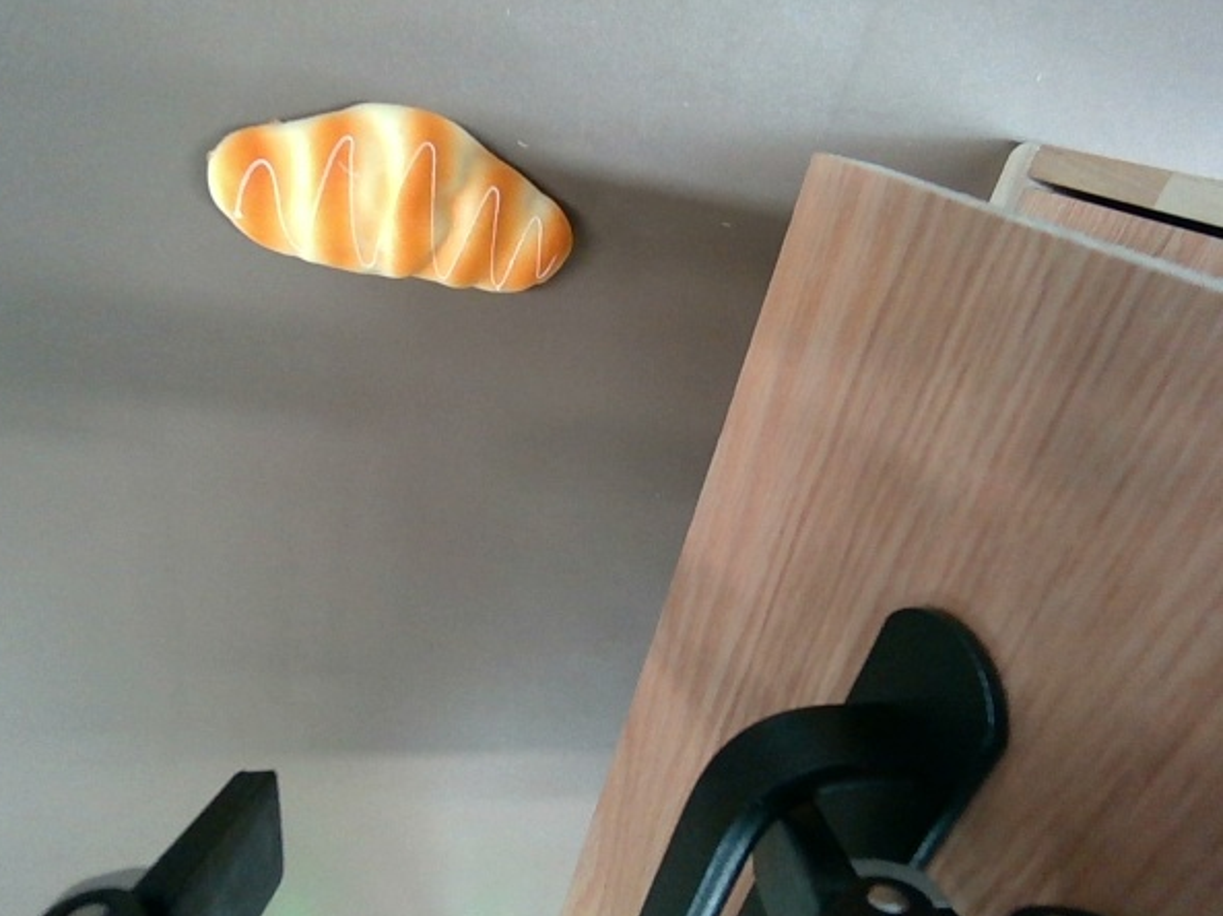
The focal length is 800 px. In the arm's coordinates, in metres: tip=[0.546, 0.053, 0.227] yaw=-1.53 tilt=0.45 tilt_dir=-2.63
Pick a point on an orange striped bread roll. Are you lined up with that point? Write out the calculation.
Orange striped bread roll: pixel (368, 186)
Going straight down, the gripper lands at: (428, 340)
Error right in the image: about -0.017 m
Error up in the image: about 0.072 m
Image right, in the arm's axes = (cos(yaw), sin(yaw)) = (cos(-1.53), sin(-1.53)) = (0.041, -0.999)
Image up, in the arm's axes = (-sin(yaw), cos(yaw)) = (0.999, 0.041)
Move = error right * image right + error up * image up = -0.017 * (0.041, -0.999) + 0.072 * (0.999, 0.041) = (0.071, 0.020) m
Target = tip + move = (0.546, 0.053) + (0.071, 0.020) = (0.617, 0.073) m
Distance to move = sqrt(0.071^2 + 0.020^2) = 0.074 m
Lined up (within 0.02 m)? 0.074 >= 0.02, so no
